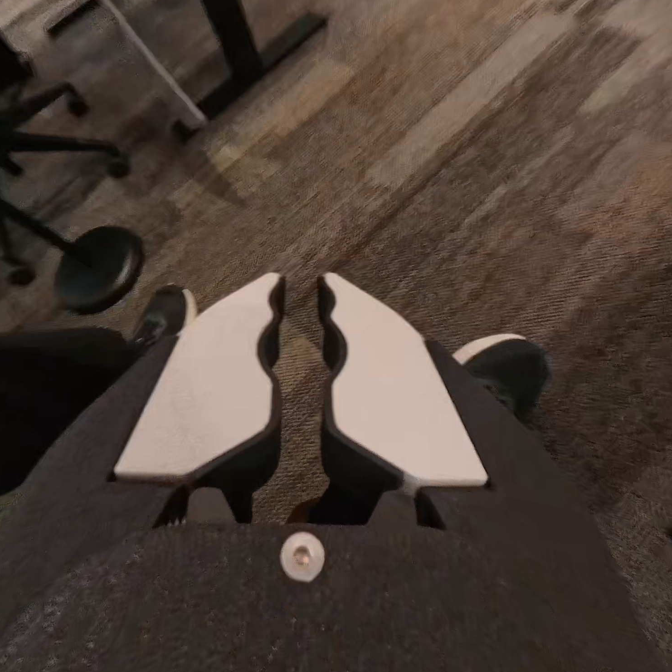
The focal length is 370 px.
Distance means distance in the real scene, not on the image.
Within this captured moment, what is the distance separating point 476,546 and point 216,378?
0.056m

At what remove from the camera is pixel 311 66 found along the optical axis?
38.36 inches

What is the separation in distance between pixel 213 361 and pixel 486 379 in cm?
49.4

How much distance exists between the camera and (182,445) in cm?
6.8

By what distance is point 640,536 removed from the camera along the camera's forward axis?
56.5 centimetres

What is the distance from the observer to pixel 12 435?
0.431m

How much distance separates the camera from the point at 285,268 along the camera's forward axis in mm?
782

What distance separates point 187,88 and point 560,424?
128.6 cm

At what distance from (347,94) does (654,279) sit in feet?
2.565

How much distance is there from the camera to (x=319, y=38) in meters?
1.007

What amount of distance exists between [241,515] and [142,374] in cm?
57.2

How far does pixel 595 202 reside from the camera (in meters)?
0.721

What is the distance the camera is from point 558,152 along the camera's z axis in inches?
30.18

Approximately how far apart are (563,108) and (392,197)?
16.31 inches

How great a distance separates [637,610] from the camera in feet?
1.786

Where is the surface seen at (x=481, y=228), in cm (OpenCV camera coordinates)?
(28.5, -21.9, 74.0)

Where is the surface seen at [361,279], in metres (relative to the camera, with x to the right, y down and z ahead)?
(0.047, -0.121, 0.748)

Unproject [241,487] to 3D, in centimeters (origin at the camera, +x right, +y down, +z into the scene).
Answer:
(-1.9, 3.0, 7.5)
